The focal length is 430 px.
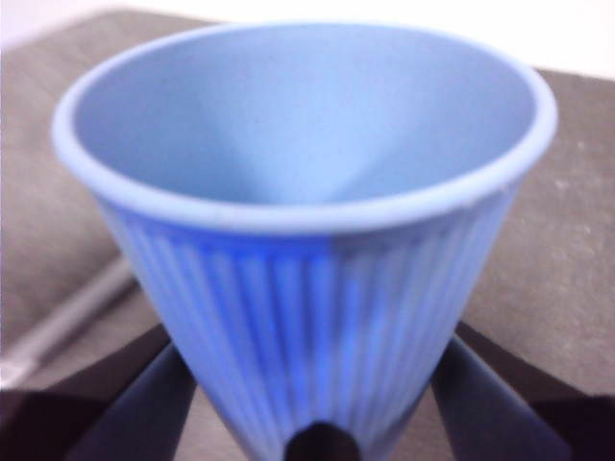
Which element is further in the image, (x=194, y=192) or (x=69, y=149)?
(x=194, y=192)

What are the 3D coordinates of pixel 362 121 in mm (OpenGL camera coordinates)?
(12, 27, -110)

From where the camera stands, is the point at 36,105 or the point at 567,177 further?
the point at 36,105

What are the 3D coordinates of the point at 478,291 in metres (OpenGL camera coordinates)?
(0.125, -0.048, -0.334)

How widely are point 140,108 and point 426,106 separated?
0.205 ft

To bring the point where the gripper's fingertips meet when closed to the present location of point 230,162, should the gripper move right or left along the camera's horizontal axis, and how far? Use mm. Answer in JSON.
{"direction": "left", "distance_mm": 22}

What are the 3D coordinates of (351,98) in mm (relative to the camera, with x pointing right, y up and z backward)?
(9, 33, -109)

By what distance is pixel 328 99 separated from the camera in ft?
0.361

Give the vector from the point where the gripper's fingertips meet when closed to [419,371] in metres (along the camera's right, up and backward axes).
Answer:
(0.020, -0.001, 0.052)

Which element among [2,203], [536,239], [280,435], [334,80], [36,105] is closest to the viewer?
[280,435]

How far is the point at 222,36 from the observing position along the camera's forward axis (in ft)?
0.324

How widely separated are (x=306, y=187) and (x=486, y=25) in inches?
23.07

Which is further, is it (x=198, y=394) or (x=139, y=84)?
(x=198, y=394)

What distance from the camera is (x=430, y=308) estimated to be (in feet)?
0.217

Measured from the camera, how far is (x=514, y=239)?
37.5 cm

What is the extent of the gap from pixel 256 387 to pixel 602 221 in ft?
1.354

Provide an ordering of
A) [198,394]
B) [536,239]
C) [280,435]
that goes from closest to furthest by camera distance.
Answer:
1. [280,435]
2. [198,394]
3. [536,239]

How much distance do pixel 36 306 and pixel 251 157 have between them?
299mm

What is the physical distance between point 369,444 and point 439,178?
5.9 cm

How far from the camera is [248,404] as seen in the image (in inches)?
2.41

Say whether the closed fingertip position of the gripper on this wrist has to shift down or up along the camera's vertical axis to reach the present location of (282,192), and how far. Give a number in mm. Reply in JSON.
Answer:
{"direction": "up", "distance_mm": 36}

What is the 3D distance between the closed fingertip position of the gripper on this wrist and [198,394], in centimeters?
14.5

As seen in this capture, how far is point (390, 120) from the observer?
107mm

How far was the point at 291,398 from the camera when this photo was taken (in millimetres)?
76

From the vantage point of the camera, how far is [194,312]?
0.210 ft

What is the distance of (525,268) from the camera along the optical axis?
351 mm

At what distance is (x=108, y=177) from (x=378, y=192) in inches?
2.96
